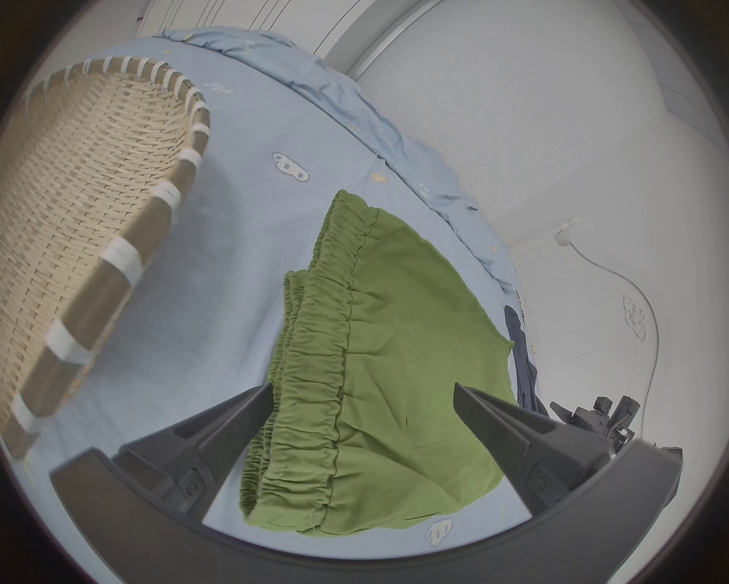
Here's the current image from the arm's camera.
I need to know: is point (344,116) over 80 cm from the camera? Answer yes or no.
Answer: no
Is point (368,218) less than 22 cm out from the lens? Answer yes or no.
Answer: yes
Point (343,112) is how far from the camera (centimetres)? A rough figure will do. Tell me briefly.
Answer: Seen from the camera, point (343,112) lies at a depth of 36 cm.
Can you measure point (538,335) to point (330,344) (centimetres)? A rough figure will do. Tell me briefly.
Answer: A straight line from point (538,335) to point (330,344) would be 115 cm long.
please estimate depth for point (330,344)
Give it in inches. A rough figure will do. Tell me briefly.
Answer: The distance between the lens and point (330,344) is 4 in.
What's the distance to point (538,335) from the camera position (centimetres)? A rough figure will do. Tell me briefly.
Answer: In this image, the depth of point (538,335) is roughly 78 cm.
